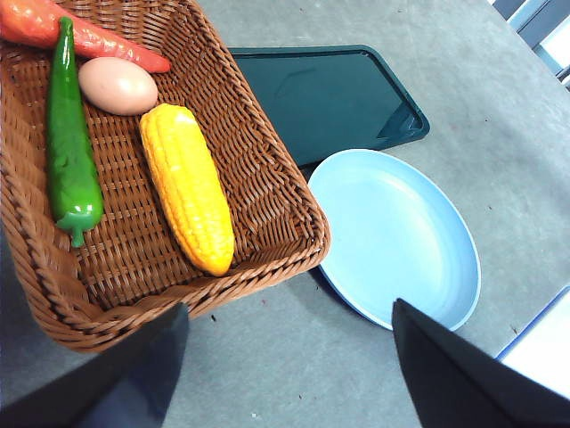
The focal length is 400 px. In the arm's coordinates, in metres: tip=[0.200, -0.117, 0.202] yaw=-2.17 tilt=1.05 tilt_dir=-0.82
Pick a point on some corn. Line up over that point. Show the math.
Corn: at (187, 187)
Going straight down, the gripper lands at: (190, 425)
Gap right in the picture ≈ -0.034 m
Gap up in the picture ≈ 0.137 m
Picture right, in the arm's axes = (cos(yaw), sin(yaw)) = (cos(-2.17), sin(-2.17)) = (-0.564, -0.826)
Picture up, in the arm's axes = (-sin(yaw), cos(yaw)) = (0.826, -0.564)
Move = gap right × picture right + gap up × picture up = -0.034 × (-0.564, -0.826) + 0.137 × (0.826, -0.564) = (0.132, -0.049) m
New position = tip + move = (0.200, -0.117) + (0.132, -0.049) = (0.332, -0.166) m
Length of the move = √(0.132² + (-0.049)²) = 0.141 m
Already lined up (within 0.02 m)? 0.141 ≥ 0.02, so no
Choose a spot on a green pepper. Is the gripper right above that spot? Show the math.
Green pepper: at (69, 152)
Going straight down, the gripper lands at: (190, 425)
Gap right in the picture ≈ -0.115 m
Gap up in the picture ≈ 0.152 m
Picture right, in the arm's axes = (cos(yaw), sin(yaw)) = (cos(-2.17), sin(-2.17)) = (-0.564, -0.826)
Picture up, in the arm's axes = (-sin(yaw), cos(yaw)) = (0.826, -0.564)
Move = gap right × picture right + gap up × picture up = -0.115 × (-0.564, -0.826) + 0.152 × (0.826, -0.564) = (0.190, 0.009) m
New position = tip + move = (0.200, -0.117) + (0.190, 0.009) = (0.390, -0.108) m
Length of the move = √(0.190² + 0.009²) = 0.190 m
Lined up (within 0.02 m)? 0.190 ≥ 0.02, so no
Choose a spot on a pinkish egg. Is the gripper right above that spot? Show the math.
Pinkish egg: at (117, 86)
Going straight down, the gripper lands at: (190, 425)
Gap right in the picture ≈ -0.100 m
Gap up in the picture ≈ 0.220 m
Picture right, in the arm's axes = (cos(yaw), sin(yaw)) = (cos(-2.17), sin(-2.17)) = (-0.564, -0.826)
Picture up, in the arm's axes = (-sin(yaw), cos(yaw)) = (0.826, -0.564)
Move = gap right × picture right + gap up × picture up = -0.100 × (-0.564, -0.826) + 0.220 × (0.826, -0.564) = (0.238, -0.041) m
New position = tip + move = (0.200, -0.117) + (0.238, -0.041) = (0.438, -0.158) m
Length of the move = √(0.238² + (-0.041)²) = 0.242 m
Lined up (within 0.02 m)? 0.242 ≥ 0.02, so no
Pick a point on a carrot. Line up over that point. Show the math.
Carrot: at (89, 36)
Going straight down, the gripper lands at: (190, 425)
Gap right in the picture ≈ -0.131 m
Gap up in the picture ≈ 0.257 m
Picture right, in the arm's axes = (cos(yaw), sin(yaw)) = (cos(-2.17), sin(-2.17)) = (-0.564, -0.826)
Picture up, in the arm's axes = (-sin(yaw), cos(yaw)) = (0.826, -0.564)
Move = gap right × picture right + gap up × picture up = -0.131 × (-0.564, -0.826) + 0.257 × (0.826, -0.564) = (0.286, -0.037) m
New position = tip + move = (0.200, -0.117) + (0.286, -0.037) = (0.486, -0.154) m
Length of the move = √(0.286² + (-0.037)²) = 0.288 m
Already lined up (within 0.02 m)? 0.288 ≥ 0.02, so no
